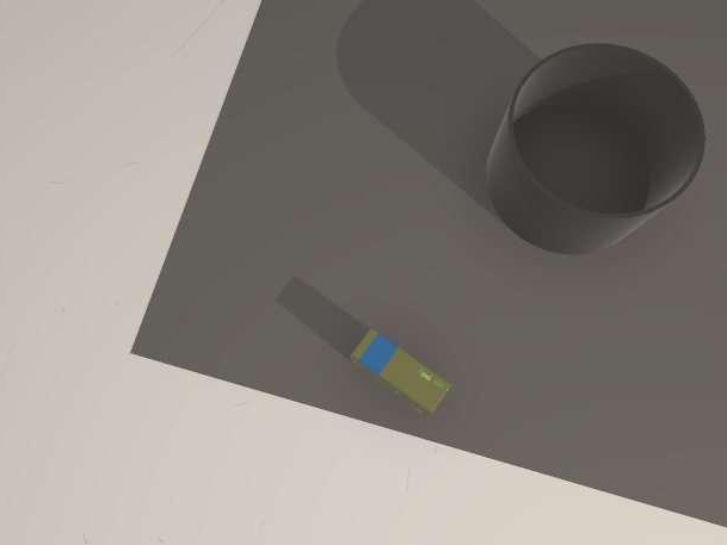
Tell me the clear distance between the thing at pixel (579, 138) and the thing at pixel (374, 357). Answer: 111 millimetres
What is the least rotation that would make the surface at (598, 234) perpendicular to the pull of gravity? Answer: 89 deg
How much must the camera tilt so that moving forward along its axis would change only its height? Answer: 16 deg
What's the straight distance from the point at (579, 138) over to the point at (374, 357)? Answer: 208 millimetres
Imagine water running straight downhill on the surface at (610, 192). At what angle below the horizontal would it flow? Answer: 0 deg
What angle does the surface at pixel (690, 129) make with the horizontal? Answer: 90 deg
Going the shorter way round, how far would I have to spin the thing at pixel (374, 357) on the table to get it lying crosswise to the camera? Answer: 36 deg
